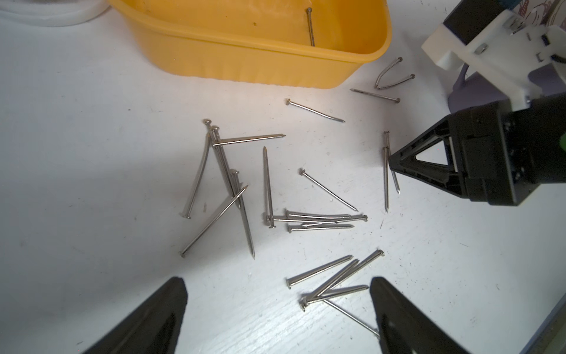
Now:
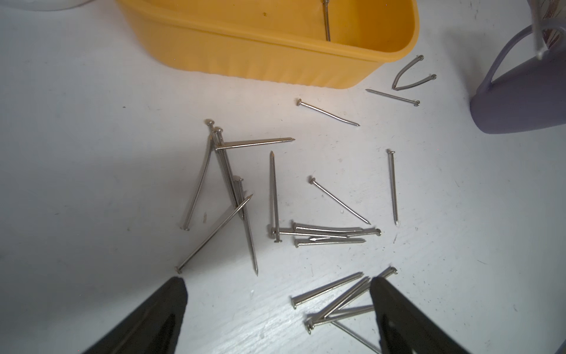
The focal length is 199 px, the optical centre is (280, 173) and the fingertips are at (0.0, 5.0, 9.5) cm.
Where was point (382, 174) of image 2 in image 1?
[367, 166]
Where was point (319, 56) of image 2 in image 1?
[303, 59]
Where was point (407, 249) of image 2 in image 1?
[393, 233]
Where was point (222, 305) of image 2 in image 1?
[222, 286]
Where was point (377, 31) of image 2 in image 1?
[357, 36]
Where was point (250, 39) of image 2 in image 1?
[241, 46]
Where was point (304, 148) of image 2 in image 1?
[294, 143]
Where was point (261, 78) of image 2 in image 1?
[252, 81]
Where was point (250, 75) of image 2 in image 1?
[242, 78]
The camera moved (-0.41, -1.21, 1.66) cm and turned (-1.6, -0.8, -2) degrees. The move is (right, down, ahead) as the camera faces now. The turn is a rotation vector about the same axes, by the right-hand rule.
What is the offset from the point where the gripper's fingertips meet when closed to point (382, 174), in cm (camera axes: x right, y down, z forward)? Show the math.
Same point in image 1: (367, 166)
Lens distortion: small, but non-square pixels can throw off triangulation
Estimated depth ~ 21.5 cm
Right of the camera = (x - centre x) * depth / focal length = (382 - 280) * 21.5 / 199 = 11.0 cm
Down from the camera = (y - centre y) * depth / focal length = (174 - 173) * 21.5 / 199 = 0.1 cm
Offset = (right, down, depth) - fingertips = (11.0, 0.1, 21.5) - (0.0, 5.0, 9.5) = (11.0, -4.9, 12.0) cm
If I closed now, would that point be between the fingertips? no
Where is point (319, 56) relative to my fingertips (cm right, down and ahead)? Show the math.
Same point in image 1: (303, 59)
Lens distortion: small
Corrected for the turn = (303, 59) rotated by (1.6, 0.8, 2) degrees = (310, 52)
Disparity in x = 310 - 319 = -9 px, too small to triangulate
Estimated depth ~ 15.1 cm
Right of the camera ~ 3.0 cm
Down from the camera ~ -8.4 cm
Offset = (right, down, depth) - fingertips = (3.0, -8.4, 15.1) - (0.0, 5.0, 9.5) = (3.0, -13.4, 5.6) cm
If I closed now, would that point be between the fingertips? no
